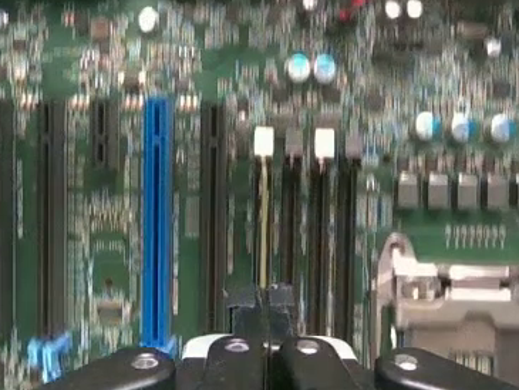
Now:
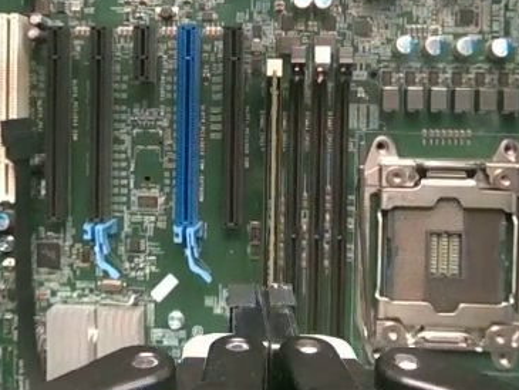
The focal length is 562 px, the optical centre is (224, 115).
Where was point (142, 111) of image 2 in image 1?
[103, 202]
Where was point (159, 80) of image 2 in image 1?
[123, 164]
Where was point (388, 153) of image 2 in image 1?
[404, 254]
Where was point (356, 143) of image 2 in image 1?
[364, 244]
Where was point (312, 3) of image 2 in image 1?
[310, 75]
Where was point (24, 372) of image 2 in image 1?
out of view
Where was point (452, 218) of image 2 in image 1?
[483, 338]
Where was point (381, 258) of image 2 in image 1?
hidden
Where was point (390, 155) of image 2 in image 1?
[406, 257]
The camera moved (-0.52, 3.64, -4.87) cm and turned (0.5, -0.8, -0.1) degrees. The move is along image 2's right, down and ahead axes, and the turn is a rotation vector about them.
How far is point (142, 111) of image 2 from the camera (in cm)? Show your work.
Same point in image 1: (103, 202)
Lens distortion: small
With the camera's turn undone = (103, 202) rotated by (-0.5, 0.8, 0.1) degrees = (111, 207)
Parallax in y = 207 - 111 = 96 px
Pixels from centre = 207 - 115 = 92 px
Depth = (focal length × move down - pixels from centre × move ahead) / parallax = (562 × 3.64 - 92 × (-4.87)) / 96 = (2045.68 - (-448.04)) / 96 = 2493.72 / 96 = 26.0 cm
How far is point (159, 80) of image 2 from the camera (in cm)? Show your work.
Same point in image 1: (123, 164)
Lens distortion: small
With the camera's turn undone = (123, 164) rotated by (-0.5, 0.8, 0.1) degrees = (131, 169)
Parallax in y = 169 - 80 = 89 px
Pixels from centre = 169 - 115 = 54 px
Depth = (focal length × move down - pixels from centre × move ahead) / parallax = (562 × 3.64 - 54 × (-4.87)) / 89 = (2045.68 - (-262.98)) / 89 = 2308.66 / 89 = 25.9 cm
